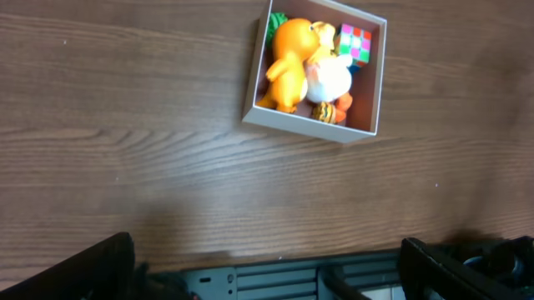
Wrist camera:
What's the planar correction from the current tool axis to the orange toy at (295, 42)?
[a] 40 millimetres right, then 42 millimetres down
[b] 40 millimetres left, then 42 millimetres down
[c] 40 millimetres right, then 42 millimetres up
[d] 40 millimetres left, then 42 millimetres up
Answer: c
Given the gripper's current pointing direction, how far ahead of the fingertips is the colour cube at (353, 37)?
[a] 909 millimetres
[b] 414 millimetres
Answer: b
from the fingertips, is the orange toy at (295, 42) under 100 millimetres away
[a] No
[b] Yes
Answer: a
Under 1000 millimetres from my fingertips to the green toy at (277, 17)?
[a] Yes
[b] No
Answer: a
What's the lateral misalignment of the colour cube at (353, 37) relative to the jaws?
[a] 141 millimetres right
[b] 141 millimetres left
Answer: a
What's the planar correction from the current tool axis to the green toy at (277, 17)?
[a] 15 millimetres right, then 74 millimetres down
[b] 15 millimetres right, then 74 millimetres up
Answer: b
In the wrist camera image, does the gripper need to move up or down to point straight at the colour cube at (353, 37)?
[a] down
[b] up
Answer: b
